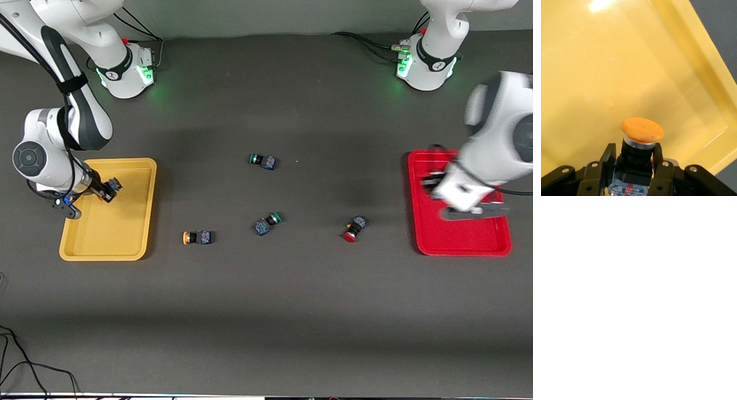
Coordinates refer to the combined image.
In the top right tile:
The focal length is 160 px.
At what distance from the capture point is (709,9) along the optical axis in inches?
7.21

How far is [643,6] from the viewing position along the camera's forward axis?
0.174 m

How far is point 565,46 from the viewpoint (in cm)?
17.1

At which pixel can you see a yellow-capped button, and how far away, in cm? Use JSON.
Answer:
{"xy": [642, 130], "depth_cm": 13.7}

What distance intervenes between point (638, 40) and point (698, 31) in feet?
0.214

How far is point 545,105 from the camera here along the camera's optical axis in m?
0.183

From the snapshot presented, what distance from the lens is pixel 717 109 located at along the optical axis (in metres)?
0.217

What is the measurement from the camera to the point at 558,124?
0.624 ft

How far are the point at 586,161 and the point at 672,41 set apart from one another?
0.615 feet

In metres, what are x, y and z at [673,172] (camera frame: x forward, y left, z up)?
(0.110, -0.024, -0.052)

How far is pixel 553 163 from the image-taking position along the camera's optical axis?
20.0cm

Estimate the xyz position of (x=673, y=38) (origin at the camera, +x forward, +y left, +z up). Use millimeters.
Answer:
(186, -41, 70)

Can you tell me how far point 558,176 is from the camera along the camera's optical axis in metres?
0.104

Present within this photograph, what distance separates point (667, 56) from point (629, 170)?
133mm

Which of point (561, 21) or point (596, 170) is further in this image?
point (561, 21)

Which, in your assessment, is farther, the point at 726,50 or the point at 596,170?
the point at 726,50

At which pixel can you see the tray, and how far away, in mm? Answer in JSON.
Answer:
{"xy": [611, 61], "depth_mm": 182}

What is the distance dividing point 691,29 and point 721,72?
0.195 ft

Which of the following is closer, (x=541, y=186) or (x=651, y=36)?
(x=541, y=186)
